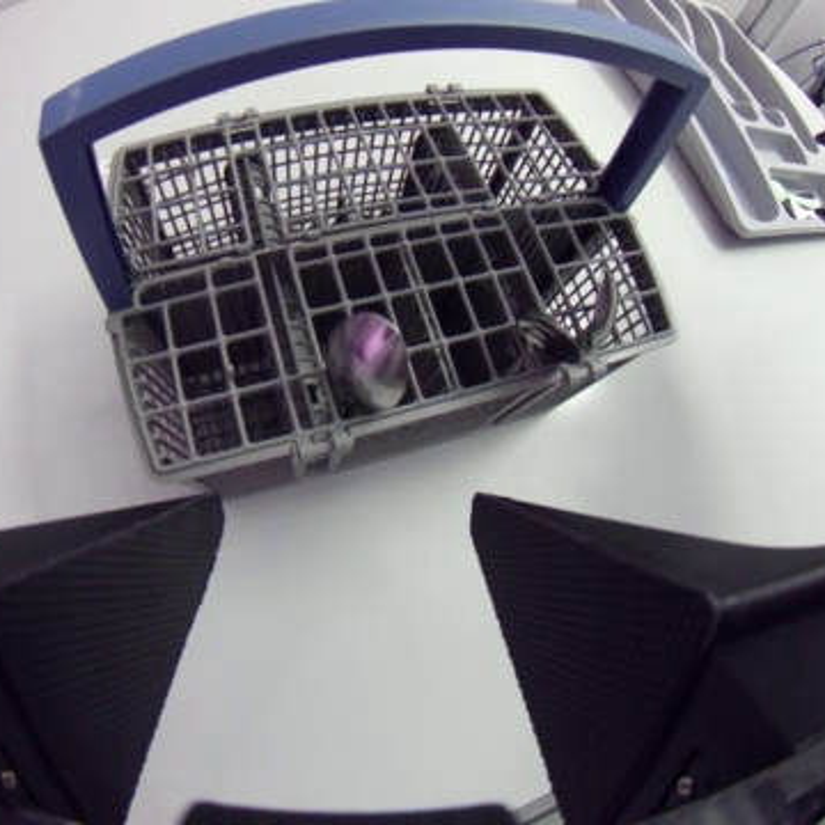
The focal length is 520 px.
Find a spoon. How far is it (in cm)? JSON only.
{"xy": [367, 356], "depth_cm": 15.2}
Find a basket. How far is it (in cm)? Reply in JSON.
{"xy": [209, 365], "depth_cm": 18.2}
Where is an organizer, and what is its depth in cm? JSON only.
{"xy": [761, 138], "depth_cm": 38.9}
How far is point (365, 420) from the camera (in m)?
0.169
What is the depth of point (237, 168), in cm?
19.8
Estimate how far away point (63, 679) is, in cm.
5.2
